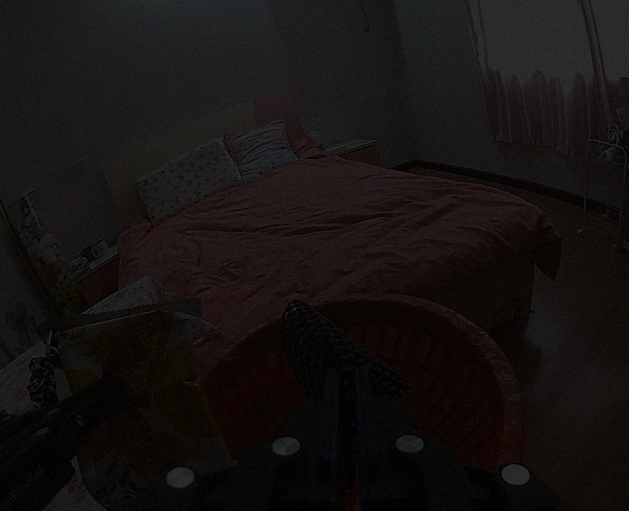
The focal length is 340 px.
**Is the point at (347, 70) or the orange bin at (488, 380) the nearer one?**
Looks like the orange bin at (488, 380).

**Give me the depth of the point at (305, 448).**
7 cm or so.

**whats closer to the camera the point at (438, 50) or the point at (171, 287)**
Closer: the point at (171, 287)

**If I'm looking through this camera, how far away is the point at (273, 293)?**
Close to 87 cm.

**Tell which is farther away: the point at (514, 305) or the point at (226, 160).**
Looks like the point at (226, 160).

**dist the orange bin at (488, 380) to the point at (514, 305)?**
Around 110 cm, point to point.

